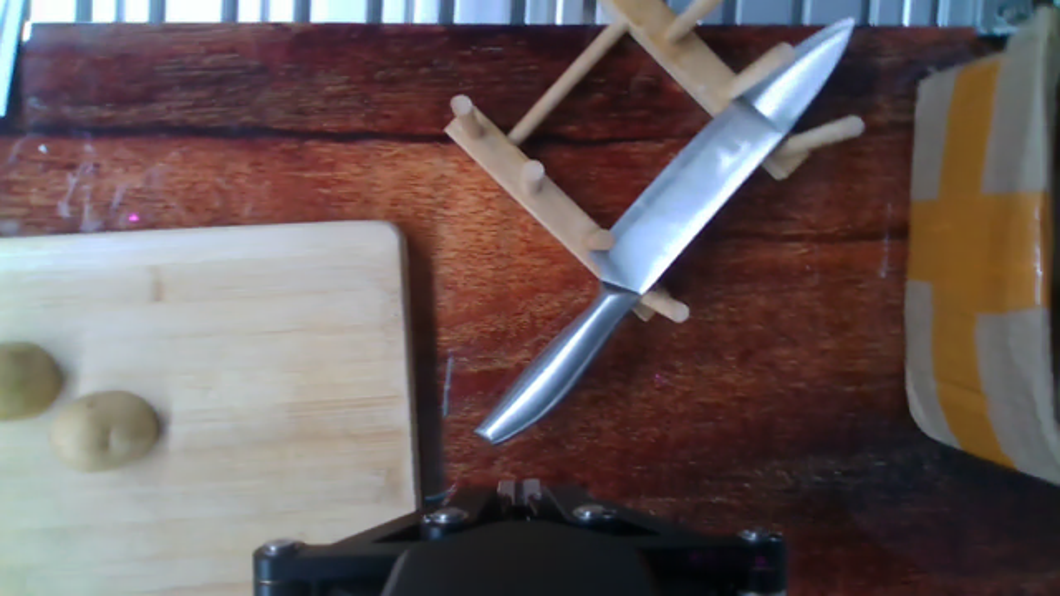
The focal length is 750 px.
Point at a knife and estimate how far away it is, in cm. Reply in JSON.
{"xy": [713, 166], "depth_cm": 40.4}
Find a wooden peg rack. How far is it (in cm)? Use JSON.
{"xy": [719, 85], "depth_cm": 41.5}
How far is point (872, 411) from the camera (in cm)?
44.3
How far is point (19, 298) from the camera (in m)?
0.404
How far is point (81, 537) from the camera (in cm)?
41.4
